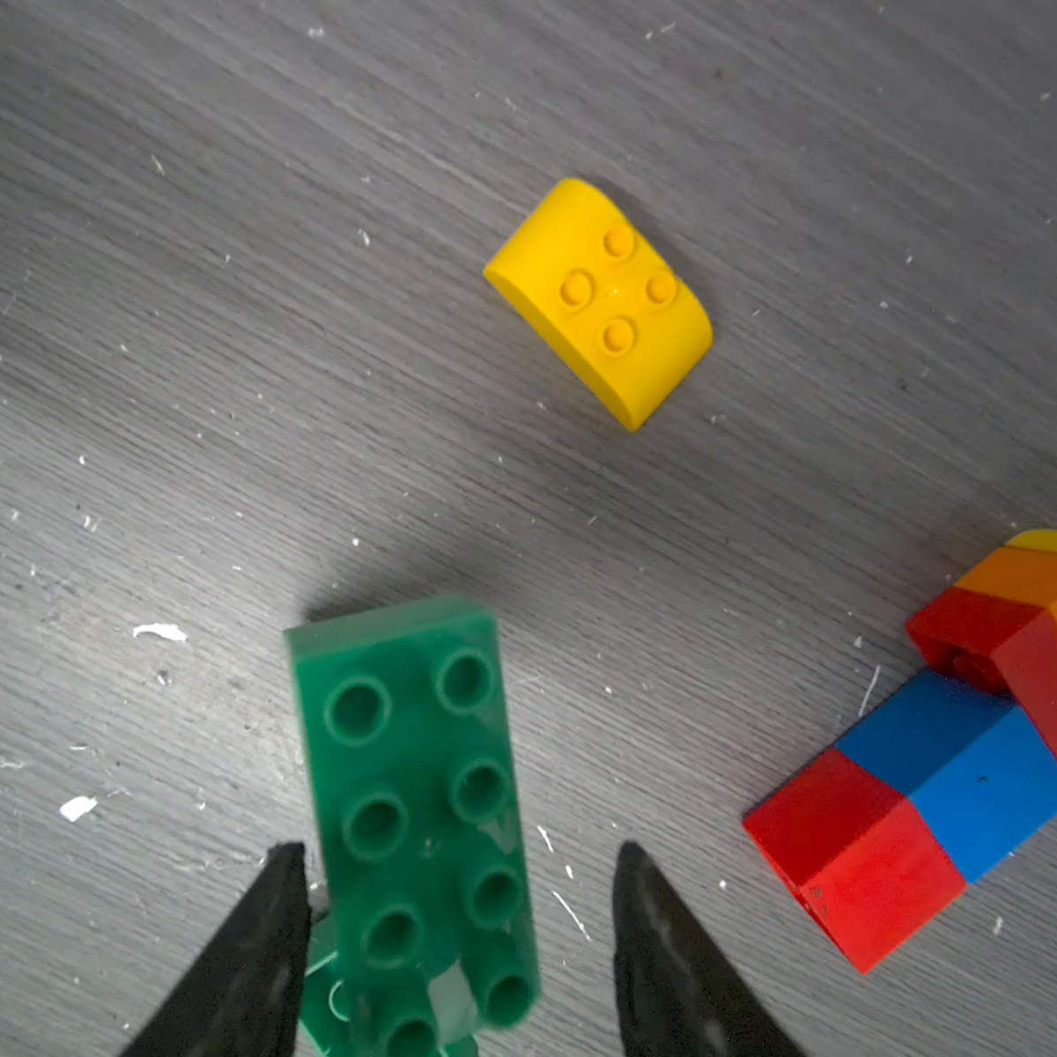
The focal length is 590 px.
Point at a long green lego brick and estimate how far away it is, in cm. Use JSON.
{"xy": [422, 956], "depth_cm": 9.2}
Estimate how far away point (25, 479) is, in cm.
17.5
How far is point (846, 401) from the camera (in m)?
0.180
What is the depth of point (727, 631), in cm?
18.5
